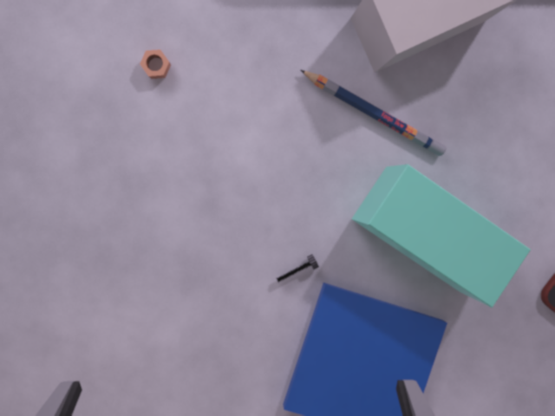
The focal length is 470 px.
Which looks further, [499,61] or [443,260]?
[499,61]

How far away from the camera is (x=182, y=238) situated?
1.231 ft

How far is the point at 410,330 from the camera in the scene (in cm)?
38.3

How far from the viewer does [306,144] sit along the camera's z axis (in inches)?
14.91

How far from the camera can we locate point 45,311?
37.0 centimetres

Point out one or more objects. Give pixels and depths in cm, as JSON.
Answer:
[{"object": "bolt", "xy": [310, 263], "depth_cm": 37.2}, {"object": "pencil", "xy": [375, 113], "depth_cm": 37.3}, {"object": "tile", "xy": [361, 355], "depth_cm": 38.1}, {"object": "nut", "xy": [149, 57], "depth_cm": 35.9}, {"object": "block", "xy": [415, 25], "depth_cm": 32.4}, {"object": "box", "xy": [440, 233], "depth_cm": 33.7}]

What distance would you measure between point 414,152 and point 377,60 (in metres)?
0.08

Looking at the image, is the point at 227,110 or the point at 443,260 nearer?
the point at 443,260

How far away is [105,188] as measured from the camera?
369mm

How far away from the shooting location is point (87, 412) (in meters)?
0.38

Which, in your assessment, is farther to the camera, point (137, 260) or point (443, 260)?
point (137, 260)

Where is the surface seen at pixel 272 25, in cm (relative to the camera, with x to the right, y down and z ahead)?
(-0.4, -14.4, 37.2)

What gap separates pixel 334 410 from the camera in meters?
0.38

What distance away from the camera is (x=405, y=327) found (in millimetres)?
383

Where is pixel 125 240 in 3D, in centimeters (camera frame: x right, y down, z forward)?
(-12.0, 2.6, 37.2)

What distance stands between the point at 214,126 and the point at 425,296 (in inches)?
8.74

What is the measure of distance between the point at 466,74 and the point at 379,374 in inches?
10.03
